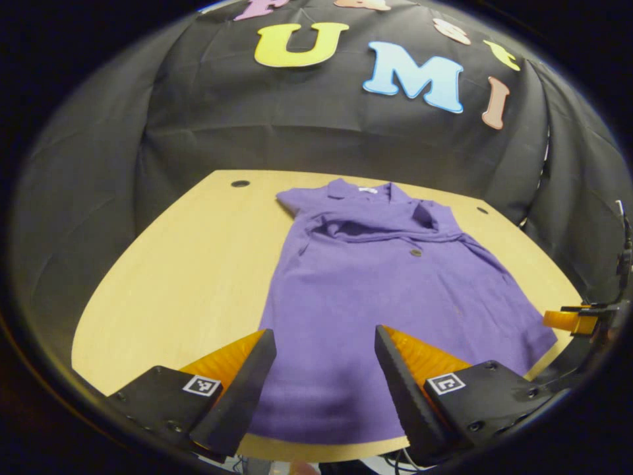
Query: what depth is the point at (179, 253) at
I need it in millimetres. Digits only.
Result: 304
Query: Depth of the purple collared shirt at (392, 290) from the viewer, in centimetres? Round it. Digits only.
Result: 27
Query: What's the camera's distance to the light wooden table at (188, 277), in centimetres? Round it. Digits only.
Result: 26
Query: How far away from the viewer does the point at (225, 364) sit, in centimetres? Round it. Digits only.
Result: 8
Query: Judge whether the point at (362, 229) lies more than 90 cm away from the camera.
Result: no
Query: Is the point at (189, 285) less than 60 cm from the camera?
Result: yes
